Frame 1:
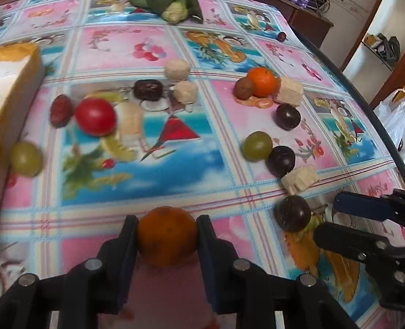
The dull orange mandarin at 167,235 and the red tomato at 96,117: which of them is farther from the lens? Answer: The red tomato.
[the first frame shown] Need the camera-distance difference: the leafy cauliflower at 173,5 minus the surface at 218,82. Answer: 5.0cm.
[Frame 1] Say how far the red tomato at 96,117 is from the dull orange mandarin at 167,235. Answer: 9.8cm.
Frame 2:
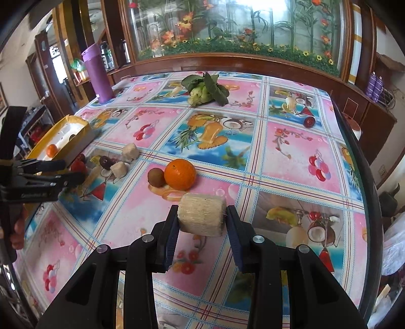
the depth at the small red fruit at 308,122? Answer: 22.7cm.
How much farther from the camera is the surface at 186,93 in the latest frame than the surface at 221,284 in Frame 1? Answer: 28.5cm.
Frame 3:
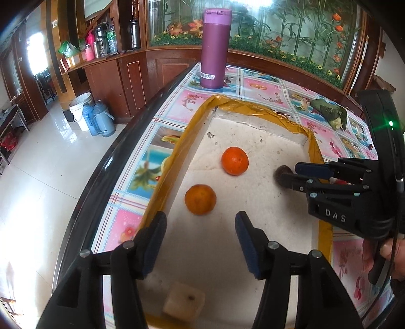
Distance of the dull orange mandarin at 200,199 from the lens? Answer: 14.6cm.
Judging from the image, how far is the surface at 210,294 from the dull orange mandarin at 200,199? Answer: 9.6cm.
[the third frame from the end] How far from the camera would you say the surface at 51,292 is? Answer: 5.7cm.
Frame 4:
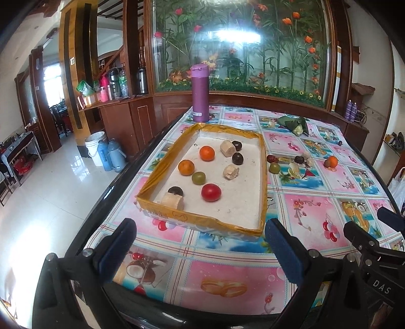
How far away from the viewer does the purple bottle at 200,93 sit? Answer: 49.7cm.
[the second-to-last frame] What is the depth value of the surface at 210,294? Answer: 11.7cm.
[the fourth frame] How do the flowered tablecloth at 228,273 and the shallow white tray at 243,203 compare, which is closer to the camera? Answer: The flowered tablecloth.
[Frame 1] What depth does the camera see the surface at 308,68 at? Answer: 35.3cm.
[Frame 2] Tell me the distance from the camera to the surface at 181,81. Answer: 39.7cm.
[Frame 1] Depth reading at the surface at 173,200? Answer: 14.8cm.
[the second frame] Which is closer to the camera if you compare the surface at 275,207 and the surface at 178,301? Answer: The surface at 178,301.
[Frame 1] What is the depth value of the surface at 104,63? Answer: 21.0cm.
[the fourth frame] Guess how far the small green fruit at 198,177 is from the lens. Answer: 28.4cm.
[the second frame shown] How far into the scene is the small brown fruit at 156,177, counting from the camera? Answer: 17.0cm.
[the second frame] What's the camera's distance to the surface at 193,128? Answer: 25.0cm.
